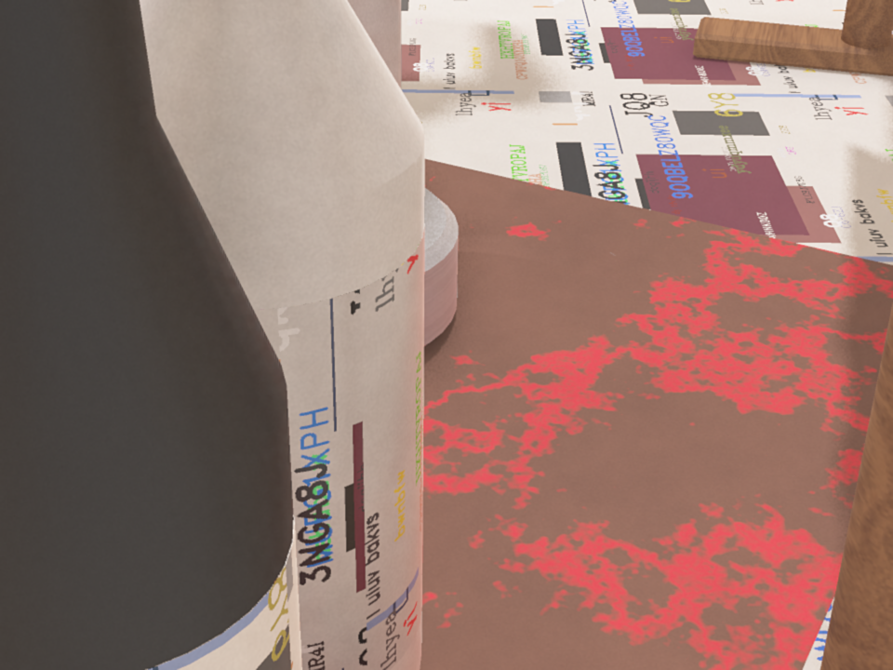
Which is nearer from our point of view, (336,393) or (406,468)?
(336,393)

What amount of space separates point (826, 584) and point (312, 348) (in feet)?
0.569

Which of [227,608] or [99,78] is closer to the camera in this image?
[99,78]

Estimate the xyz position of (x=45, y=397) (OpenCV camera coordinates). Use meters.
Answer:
(-0.046, 0.007, 0.166)

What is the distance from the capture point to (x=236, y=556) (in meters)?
0.187

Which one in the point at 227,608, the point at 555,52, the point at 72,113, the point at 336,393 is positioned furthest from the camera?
the point at 555,52

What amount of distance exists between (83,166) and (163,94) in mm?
92

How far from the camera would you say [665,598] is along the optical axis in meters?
0.369

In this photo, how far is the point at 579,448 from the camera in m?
0.425

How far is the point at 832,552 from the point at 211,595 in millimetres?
241

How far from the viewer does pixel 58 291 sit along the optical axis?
0.165 m

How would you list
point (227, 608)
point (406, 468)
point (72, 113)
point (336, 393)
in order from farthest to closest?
point (406, 468) > point (336, 393) > point (227, 608) > point (72, 113)

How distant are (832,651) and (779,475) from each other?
15.7 centimetres

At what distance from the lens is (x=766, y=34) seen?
0.701m

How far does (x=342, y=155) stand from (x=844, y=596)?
0.385 ft

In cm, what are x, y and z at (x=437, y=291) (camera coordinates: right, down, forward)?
(-0.3, -1.4, 46.1)

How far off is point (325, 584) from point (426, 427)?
0.138 m

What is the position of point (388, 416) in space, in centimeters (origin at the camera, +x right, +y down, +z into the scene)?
(-1.2, 1.6, 28.9)

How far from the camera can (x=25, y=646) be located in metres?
0.177

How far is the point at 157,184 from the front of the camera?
172mm

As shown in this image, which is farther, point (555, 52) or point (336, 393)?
point (555, 52)

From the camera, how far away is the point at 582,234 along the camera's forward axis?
543 mm

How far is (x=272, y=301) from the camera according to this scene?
26.1 cm
